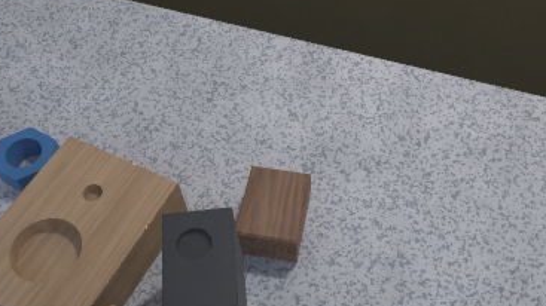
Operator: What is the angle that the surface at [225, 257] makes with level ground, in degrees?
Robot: 0 deg
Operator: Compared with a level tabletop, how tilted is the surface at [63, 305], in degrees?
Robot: 0 deg
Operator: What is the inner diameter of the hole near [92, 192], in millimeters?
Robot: 12 mm
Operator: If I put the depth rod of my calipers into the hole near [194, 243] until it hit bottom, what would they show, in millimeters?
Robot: 4 mm
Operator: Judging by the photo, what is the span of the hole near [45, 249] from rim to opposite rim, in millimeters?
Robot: 42 mm
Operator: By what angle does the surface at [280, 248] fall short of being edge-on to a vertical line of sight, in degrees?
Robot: 1 deg
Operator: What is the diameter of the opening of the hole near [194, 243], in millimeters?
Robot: 19 mm
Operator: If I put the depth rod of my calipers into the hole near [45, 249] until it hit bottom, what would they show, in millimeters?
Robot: 11 mm
